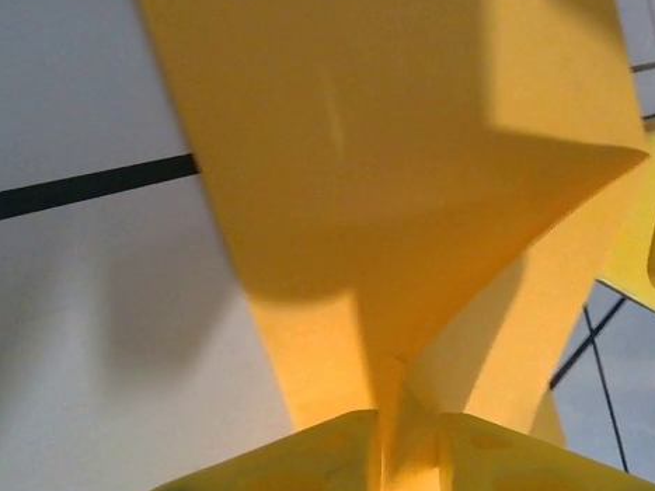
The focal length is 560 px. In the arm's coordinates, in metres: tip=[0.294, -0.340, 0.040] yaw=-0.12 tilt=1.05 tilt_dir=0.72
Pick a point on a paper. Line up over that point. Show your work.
Paper: at (376, 110)
Spot straight below the gripper: (296, 428)
Gap right in the picture: about 0.016 m
Gap up in the picture: about 0.074 m
Picture right, in the arm's axes = (cos(yaw), sin(yaw)) = (cos(-0.12), sin(-0.12)) = (0.993, -0.120)
Picture up, in the arm's axes = (-sin(yaw), cos(yaw)) = (0.120, 0.993)
Move = gap right * picture right + gap up * picture up = 0.016 * (0.993, -0.120) + 0.074 * (0.120, 0.993) = (0.025, 0.072) m
Goal = tip + move = (0.294, -0.340) + (0.025, 0.072) = (0.319, -0.268) m
Distance to move = sqrt(0.025^2 + 0.072^2) = 0.076 m
Already lined up (within 0.02 m)? 0.076 >= 0.02, so no
